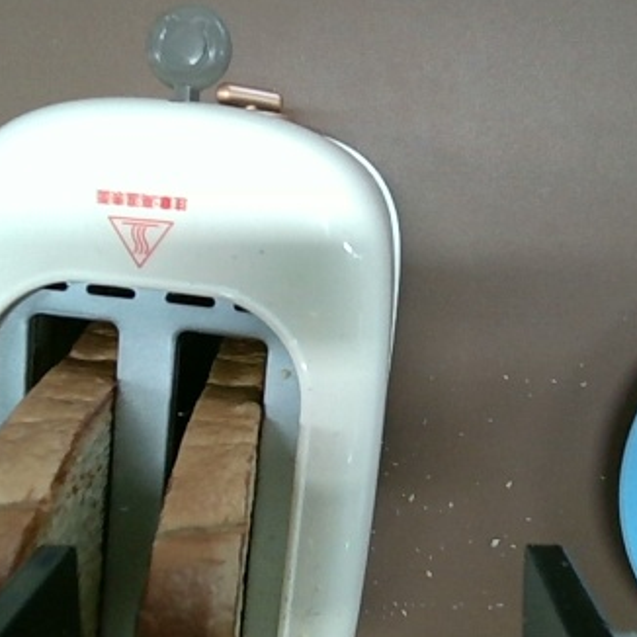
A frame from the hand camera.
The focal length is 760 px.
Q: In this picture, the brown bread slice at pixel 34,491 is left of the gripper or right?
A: left
